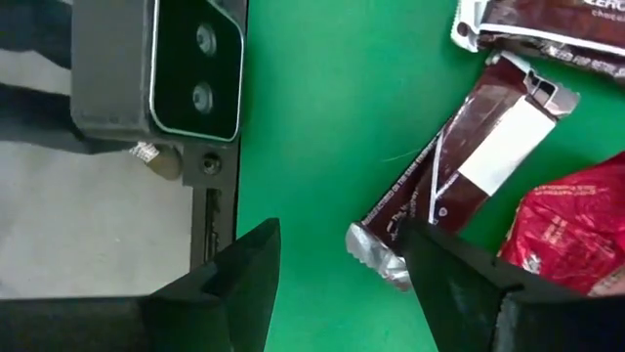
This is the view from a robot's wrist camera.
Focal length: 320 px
horizontal and vertical fingertip correction for the dark brown bar at (459, 170): 3.5 centimetres to the right, 2.2 centimetres up.
distance from fingertips to the red candy at (576, 230): 6.8 centimetres.
